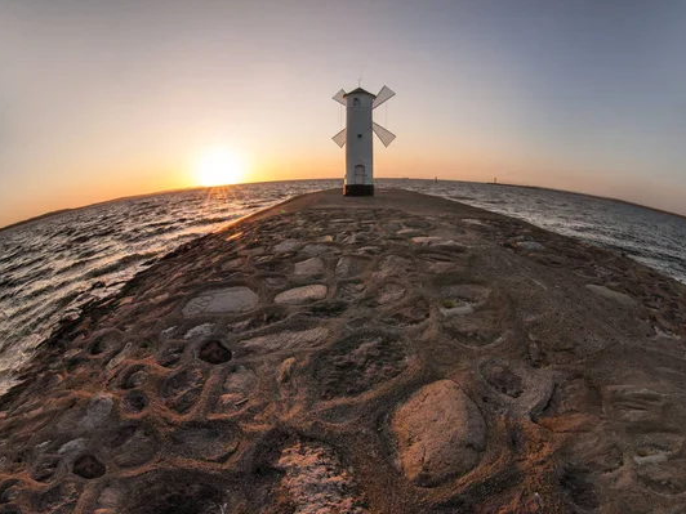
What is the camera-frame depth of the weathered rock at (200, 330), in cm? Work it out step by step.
Edge pixels: (184, 335), (214, 327)
Actual size parallel to the image plane ≈ 34.9 cm
Size in pixels = √((214 - 184)² + (335 - 327)²) = 31 px
Focal length ≈ 360 px
Depth = focal length × actual size / size in pixels = 360 × 34.9 / 31 = 405.3 cm
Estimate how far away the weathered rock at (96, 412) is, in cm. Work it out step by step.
Edge pixels: (106, 394), (89, 430)
Actual size parallel to the image plane ≈ 34.2 cm
Size in pixels = √((106 - 89)² + (430 - 394)²) = 40 px
Depth = focal length × actual size / size in pixels = 360 × 34.2 / 40 = 307.8 cm
